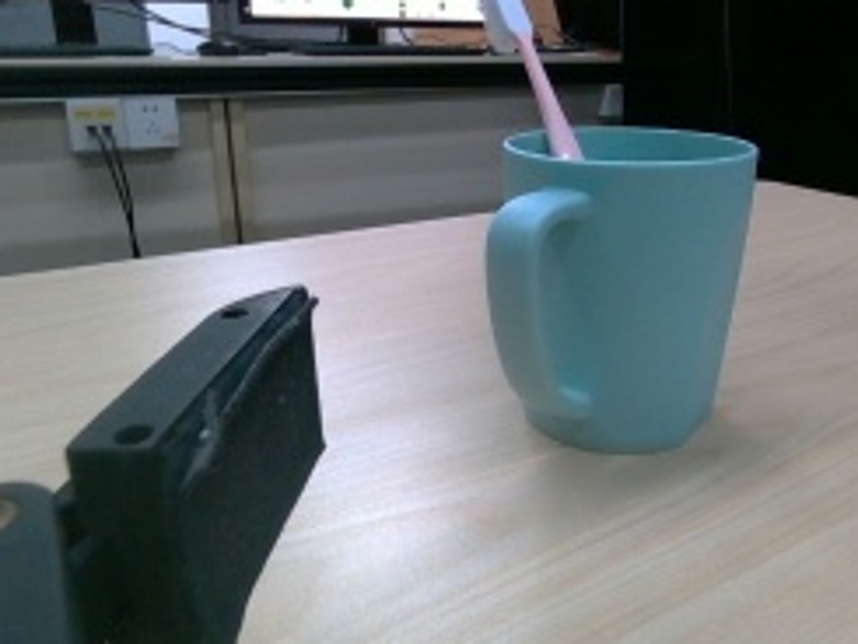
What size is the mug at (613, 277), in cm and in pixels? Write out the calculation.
True span: about 12.6 cm
Edges: (596, 450), (629, 126)
Span in the image = sqrt((629 - 596)^2 + (450 - 126)^2) = 326 px
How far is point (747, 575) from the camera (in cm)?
20.1
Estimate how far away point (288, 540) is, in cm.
21.3
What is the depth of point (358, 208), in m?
1.602
